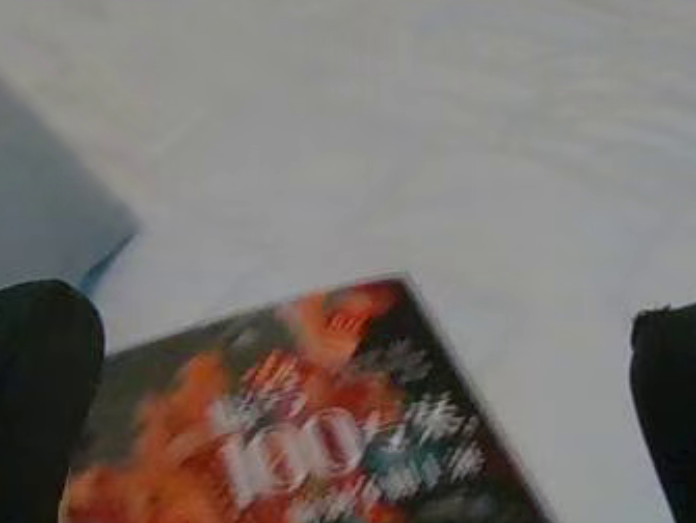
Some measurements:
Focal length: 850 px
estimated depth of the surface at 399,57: 50.1 centimetres
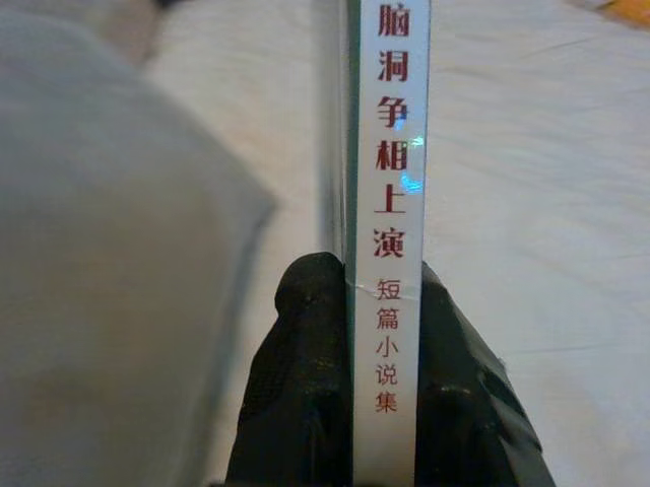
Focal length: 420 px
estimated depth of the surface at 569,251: 32.7 centimetres
